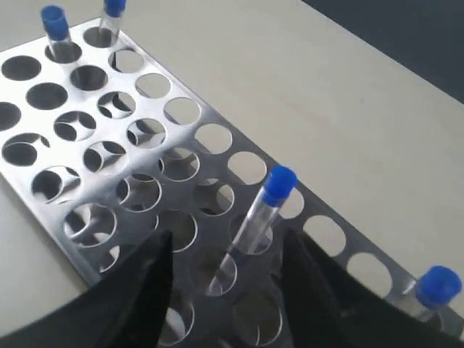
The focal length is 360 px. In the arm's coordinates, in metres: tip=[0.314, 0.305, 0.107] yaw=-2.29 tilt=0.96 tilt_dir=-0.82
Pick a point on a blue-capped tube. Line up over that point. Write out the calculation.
Blue-capped tube: pixel (436, 289)
Where the gripper would land: (214, 286)
Gap right in the picture ≈ 0.080 m
Gap up in the picture ≈ -0.005 m
Picture right, in the arm's axes = (cos(yaw), sin(yaw)) = (cos(-2.29), sin(-2.29)) = (-0.659, -0.752)
Picture up, in the arm's axes = (-sin(yaw), cos(yaw)) = (0.752, -0.659)
Move = gap right × picture right + gap up × picture up = 0.080 × (-0.659, -0.752) + (-0.005) × (0.752, -0.659) = (-0.056, -0.057) m
Target = tip + move = (0.314, 0.305) + (-0.056, -0.057) = (0.258, 0.248) m
Distance to move = √((-0.056)² + (-0.057)²) = 0.080 m
Already lined up (within 0.02 m)? 0.080 ≥ 0.02, so no
